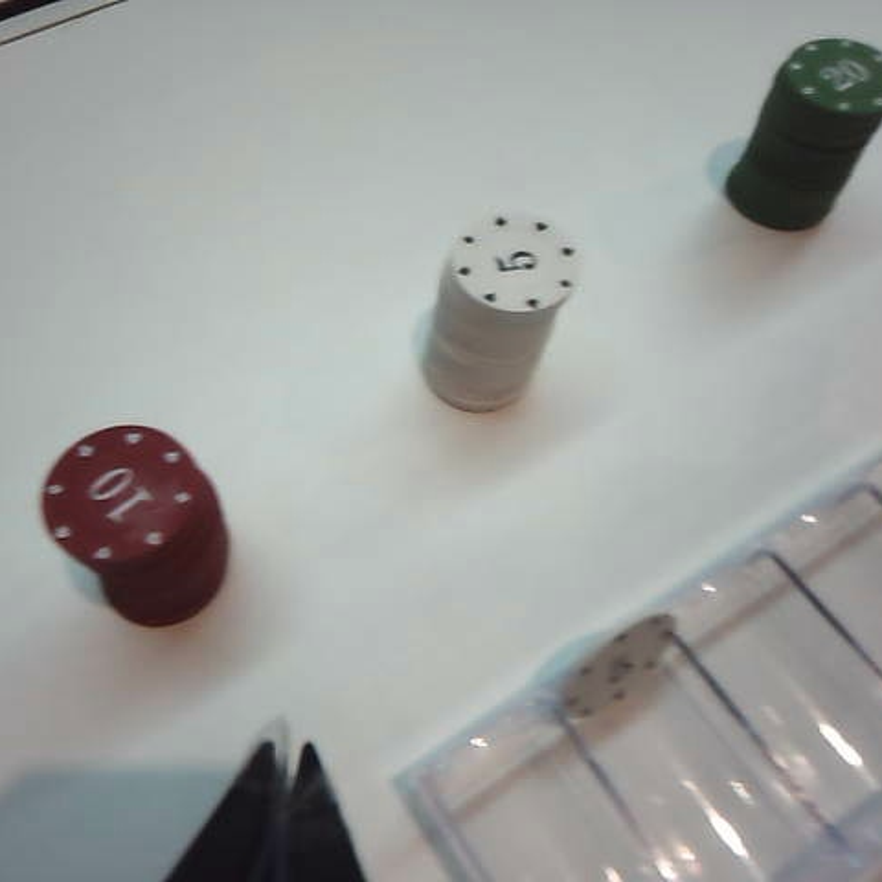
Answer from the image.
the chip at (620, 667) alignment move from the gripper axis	right 8 cm, then down 8 cm
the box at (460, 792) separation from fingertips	14 cm
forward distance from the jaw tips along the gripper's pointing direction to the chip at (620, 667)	10 cm
